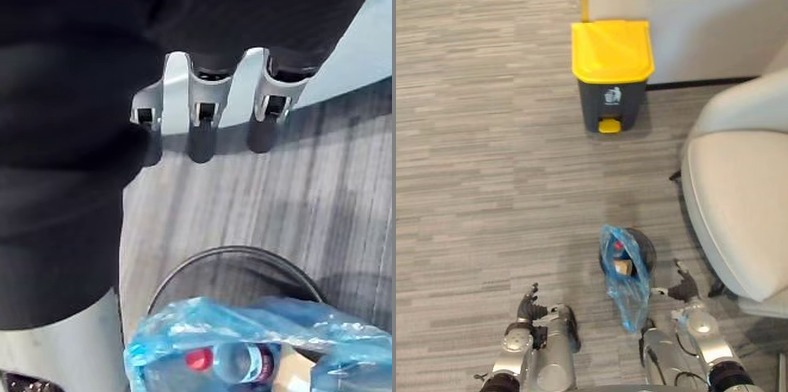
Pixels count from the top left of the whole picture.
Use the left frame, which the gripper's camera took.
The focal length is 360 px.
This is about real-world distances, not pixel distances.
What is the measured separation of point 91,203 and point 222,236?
61.8 centimetres

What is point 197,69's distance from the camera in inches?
4.71

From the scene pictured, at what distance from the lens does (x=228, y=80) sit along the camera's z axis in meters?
0.133

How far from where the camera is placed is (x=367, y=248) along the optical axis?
559 millimetres

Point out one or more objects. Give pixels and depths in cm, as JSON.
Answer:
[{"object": "red-capped bottle", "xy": [235, 360], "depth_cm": 42.4}]

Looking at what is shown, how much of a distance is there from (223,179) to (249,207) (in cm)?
8.6

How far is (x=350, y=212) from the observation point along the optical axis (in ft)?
1.923

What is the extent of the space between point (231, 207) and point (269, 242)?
0.331ft

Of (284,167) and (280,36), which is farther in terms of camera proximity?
(284,167)

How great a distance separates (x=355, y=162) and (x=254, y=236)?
19.7 cm

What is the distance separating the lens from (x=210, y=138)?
174 millimetres

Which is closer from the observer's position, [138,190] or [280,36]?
[280,36]

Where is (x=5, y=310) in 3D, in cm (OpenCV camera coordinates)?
(-3.8, 2.3, 6.7)

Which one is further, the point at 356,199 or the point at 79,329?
the point at 356,199

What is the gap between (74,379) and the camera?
111mm

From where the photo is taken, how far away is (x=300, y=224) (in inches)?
24.14

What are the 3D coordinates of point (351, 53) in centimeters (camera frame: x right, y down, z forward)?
(15.9, -14.6, 40.2)

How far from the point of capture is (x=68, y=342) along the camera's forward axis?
0.085 metres
